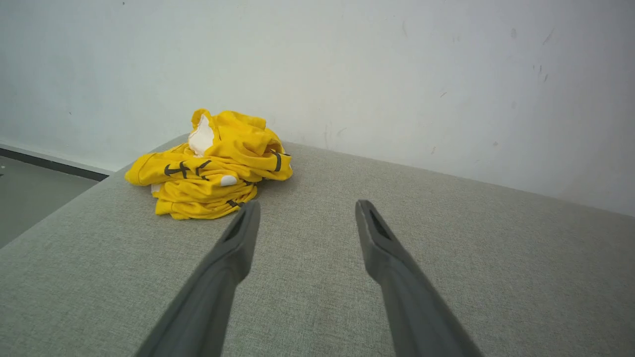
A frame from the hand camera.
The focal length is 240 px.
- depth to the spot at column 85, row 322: 18.6cm
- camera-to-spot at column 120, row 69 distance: 65.8cm
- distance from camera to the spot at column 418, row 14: 46.4cm
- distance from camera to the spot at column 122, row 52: 62.9cm
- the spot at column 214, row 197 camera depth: 26.5cm
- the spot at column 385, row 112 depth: 57.2cm
